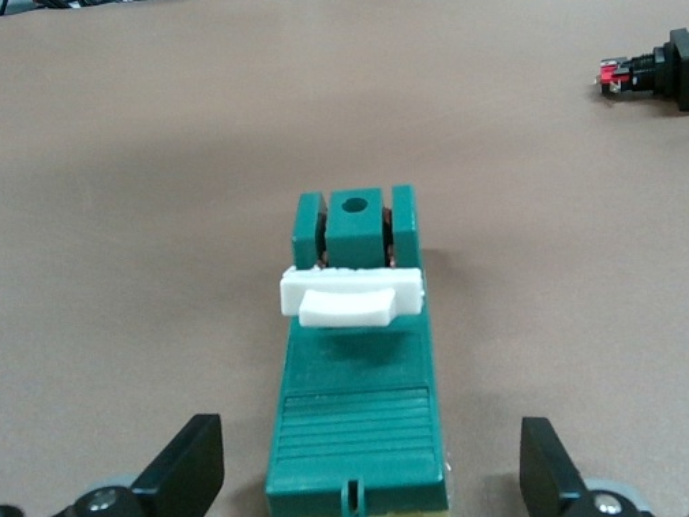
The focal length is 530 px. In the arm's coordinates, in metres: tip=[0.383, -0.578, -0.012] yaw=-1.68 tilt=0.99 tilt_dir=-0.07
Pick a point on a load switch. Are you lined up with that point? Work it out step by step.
Load switch: pixel (356, 396)
Spot straight below the gripper: (370, 448)
Offset right in the picture: about 0.001 m
Offset up in the picture: about -0.005 m (as if seen from straight overhead; perspective puts the point's pixel above the landing spot)
Picture right, in the arm's axes = (cos(yaw), sin(yaw)) = (cos(-1.68), sin(-1.68)) = (-0.109, -0.994)
Picture up, in the arm's axes = (-sin(yaw), cos(yaw)) = (0.994, -0.109)
Move = offset right * picture right + offset up * picture up = 0.001 * (-0.109, -0.994) + (-0.005) * (0.994, -0.109) = (-0.005, 0.000) m
Goal = tip + move = (0.383, -0.578) + (-0.005, 0.000) = (0.378, -0.578) m
Distance to move = sqrt((-0.005)^2 + 0.000^2) = 0.005 m
Lined up (within 0.02 m)? 0.005 < 0.02, so yes
